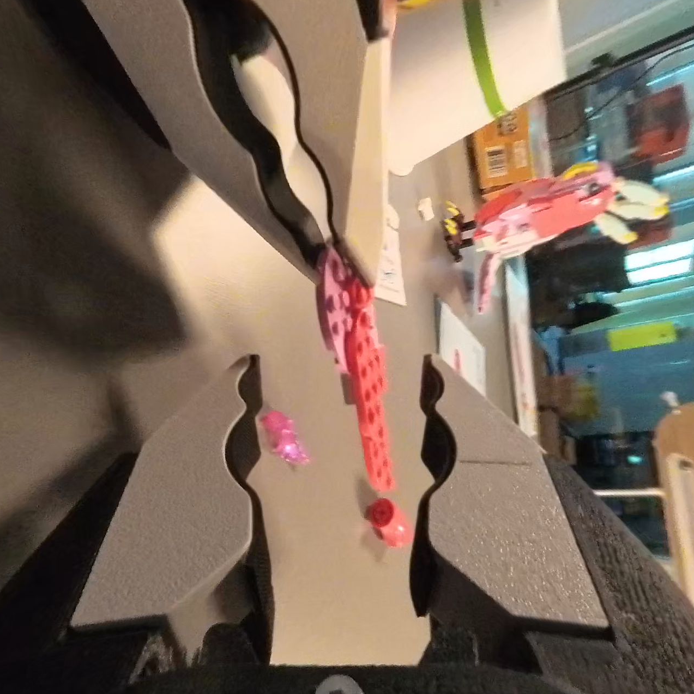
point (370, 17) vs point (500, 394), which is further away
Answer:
point (500, 394)
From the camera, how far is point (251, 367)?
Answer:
123 millimeters
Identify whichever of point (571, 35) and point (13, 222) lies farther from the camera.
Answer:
point (571, 35)
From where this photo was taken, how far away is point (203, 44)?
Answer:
120 millimeters
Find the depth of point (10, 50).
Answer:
119 millimeters
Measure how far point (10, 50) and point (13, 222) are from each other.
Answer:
45 millimeters
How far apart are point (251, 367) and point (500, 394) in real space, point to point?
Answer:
438 millimeters
